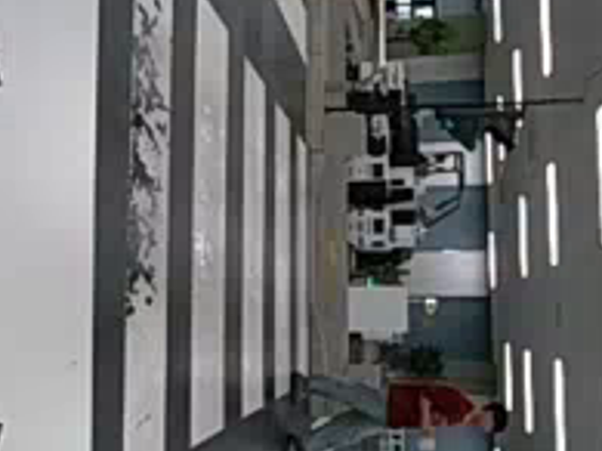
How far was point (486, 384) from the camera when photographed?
44.206ft

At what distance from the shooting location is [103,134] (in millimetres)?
2261

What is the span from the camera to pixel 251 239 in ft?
14.06

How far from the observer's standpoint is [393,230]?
9.71 m

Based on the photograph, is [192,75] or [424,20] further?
[424,20]

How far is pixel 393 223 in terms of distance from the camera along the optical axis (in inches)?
386.52

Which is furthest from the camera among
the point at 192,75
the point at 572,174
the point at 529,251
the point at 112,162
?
the point at 529,251

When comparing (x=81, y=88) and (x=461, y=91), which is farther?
(x=461, y=91)

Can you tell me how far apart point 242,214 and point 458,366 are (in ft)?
34.68

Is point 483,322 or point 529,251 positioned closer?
point 529,251

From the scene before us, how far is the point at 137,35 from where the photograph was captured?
8.439 feet

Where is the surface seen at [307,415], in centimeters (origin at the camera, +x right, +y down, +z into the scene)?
(4.7, 176.4, 619.1)

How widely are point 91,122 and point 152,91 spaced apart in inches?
87.11

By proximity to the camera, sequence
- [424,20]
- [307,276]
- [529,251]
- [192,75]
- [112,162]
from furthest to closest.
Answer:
1. [424,20]
2. [529,251]
3. [307,276]
4. [192,75]
5. [112,162]

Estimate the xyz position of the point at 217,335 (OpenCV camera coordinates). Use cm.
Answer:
(-44.7, 58.2, 351.6)

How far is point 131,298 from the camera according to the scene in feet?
8.05

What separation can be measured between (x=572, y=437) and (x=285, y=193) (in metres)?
4.51

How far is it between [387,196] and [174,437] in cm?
682.6

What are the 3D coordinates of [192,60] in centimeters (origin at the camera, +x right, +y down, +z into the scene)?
(-52.4, -79.3, 321.5)

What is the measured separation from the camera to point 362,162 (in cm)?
931.6

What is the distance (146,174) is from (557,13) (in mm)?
6877

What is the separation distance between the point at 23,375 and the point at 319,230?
21.770 feet

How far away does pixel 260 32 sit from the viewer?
15.465 feet
